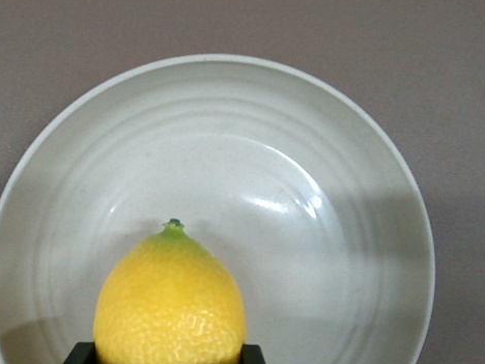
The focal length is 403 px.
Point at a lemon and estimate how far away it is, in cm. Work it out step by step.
Location: (170, 328)
Opposite edges: (93, 338), (245, 338)
Apparent size = 245 - 93 = 152 px
True size ≈ 5.5 cm
Depth = focal length × true size / apparent size = 403 × 5.5 / 152 = 14.6 cm
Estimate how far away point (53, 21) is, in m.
0.185
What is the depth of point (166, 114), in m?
0.179
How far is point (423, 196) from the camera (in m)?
0.207
